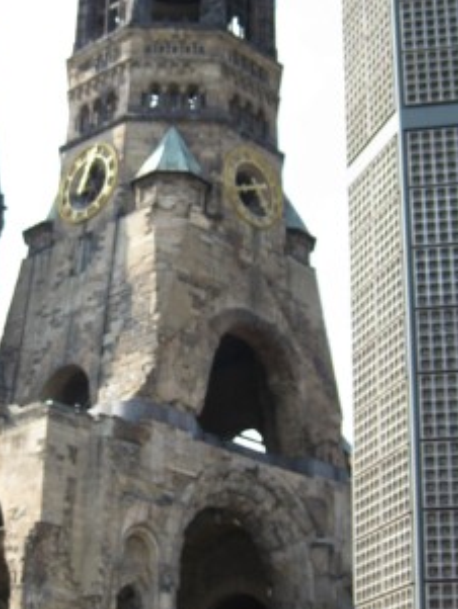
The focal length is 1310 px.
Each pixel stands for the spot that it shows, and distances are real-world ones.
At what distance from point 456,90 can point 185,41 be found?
16.5 m

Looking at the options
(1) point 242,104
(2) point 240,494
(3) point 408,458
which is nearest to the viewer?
(3) point 408,458

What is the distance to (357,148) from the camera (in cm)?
4572

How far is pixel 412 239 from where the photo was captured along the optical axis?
136ft

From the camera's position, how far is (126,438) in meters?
44.4

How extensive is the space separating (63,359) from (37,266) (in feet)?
19.7

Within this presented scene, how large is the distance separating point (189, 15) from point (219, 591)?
25.8m

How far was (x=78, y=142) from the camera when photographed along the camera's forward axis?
184 feet

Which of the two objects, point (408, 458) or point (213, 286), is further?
point (213, 286)

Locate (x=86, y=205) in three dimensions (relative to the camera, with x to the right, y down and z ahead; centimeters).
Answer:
(-588, -409, 5375)

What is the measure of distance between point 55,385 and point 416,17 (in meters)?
19.6

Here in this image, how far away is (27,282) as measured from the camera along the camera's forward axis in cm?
5507

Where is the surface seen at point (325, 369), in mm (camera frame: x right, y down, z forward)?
(3918, 2649, 53920)

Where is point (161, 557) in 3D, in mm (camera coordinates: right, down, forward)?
(-2275, 8493, 43881)

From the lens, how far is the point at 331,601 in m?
48.2

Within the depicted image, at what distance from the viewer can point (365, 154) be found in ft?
148

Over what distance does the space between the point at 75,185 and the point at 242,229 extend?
7363 mm

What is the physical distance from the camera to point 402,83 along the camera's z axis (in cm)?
4349

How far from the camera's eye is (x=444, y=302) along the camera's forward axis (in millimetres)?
40607

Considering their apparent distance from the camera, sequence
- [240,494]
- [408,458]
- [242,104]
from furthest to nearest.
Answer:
1. [242,104]
2. [240,494]
3. [408,458]

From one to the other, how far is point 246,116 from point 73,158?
765 centimetres

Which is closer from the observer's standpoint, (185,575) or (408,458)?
(408,458)
